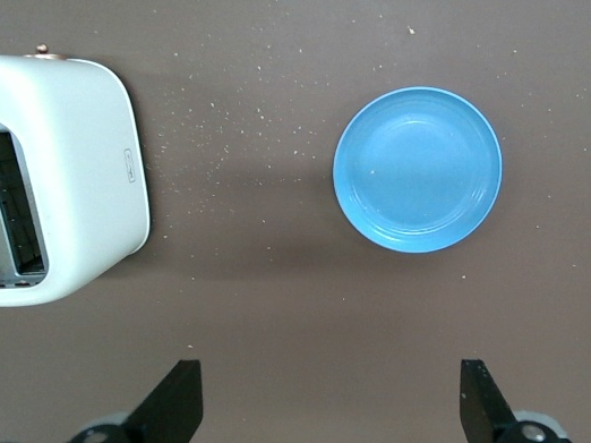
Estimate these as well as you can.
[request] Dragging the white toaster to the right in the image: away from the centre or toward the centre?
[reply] toward the centre
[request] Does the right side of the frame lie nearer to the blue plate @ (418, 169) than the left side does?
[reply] yes
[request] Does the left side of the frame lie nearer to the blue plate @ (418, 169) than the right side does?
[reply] no
